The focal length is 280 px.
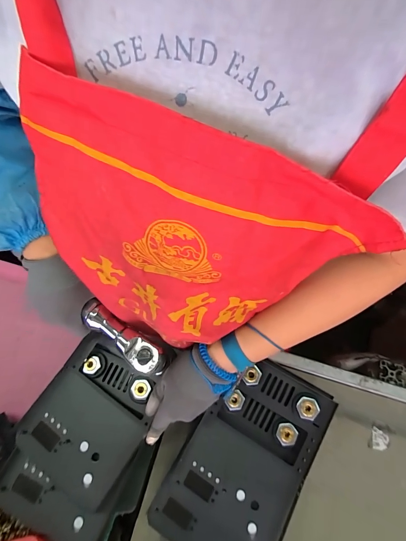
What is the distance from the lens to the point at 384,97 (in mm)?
140

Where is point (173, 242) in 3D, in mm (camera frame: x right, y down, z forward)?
(-21, -20, 206)

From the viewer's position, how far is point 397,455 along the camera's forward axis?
1.398 ft

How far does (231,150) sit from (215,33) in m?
0.06

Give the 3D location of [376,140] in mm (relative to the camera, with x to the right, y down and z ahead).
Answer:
(92, -69, 152)

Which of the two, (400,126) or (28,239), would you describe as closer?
(400,126)

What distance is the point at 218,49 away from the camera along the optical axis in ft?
0.50

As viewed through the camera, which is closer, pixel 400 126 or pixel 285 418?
pixel 400 126

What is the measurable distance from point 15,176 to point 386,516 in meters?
0.65

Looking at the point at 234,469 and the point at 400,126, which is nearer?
the point at 400,126

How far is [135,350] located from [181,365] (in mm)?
57

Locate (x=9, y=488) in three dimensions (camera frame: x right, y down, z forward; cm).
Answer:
(-24.7, 27.9, 36.4)

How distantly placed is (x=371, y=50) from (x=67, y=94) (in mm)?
160

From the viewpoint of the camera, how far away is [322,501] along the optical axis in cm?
40.5

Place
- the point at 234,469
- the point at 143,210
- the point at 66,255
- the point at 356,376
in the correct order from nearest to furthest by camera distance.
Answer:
1. the point at 143,210
2. the point at 66,255
3. the point at 234,469
4. the point at 356,376

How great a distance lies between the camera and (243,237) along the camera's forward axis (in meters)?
0.20

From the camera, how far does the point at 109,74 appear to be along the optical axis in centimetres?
17.3

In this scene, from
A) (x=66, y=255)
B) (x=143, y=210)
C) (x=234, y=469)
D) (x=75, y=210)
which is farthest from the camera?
(x=234, y=469)

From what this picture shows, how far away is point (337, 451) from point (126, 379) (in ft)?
1.10

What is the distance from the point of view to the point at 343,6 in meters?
0.12

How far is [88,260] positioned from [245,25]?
22.1 centimetres

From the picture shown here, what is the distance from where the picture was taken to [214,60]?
0.16 metres

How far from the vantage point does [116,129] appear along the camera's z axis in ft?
0.57
